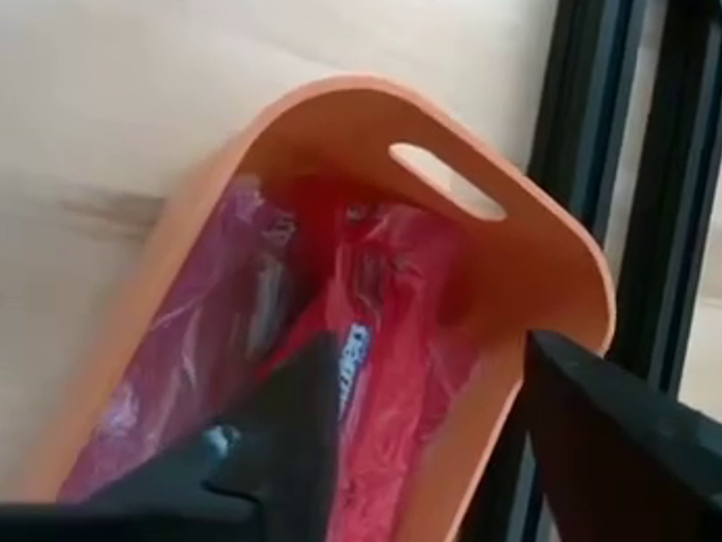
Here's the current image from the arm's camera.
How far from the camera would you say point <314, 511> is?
That's 8.4 cm.
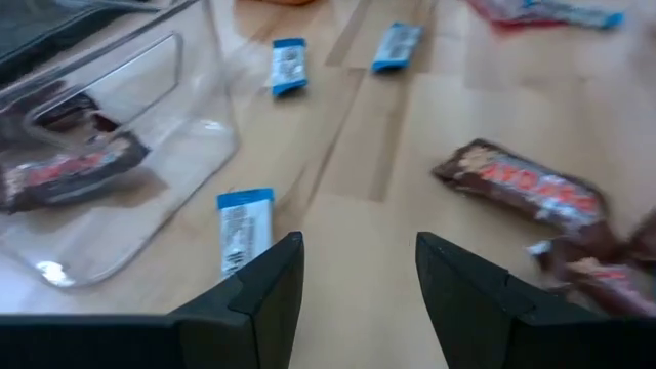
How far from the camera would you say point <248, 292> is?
That's 6.6 cm.
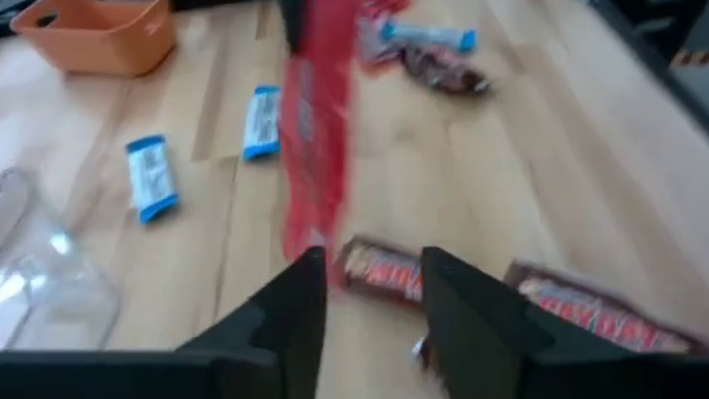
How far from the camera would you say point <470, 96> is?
That's 37.5 cm.
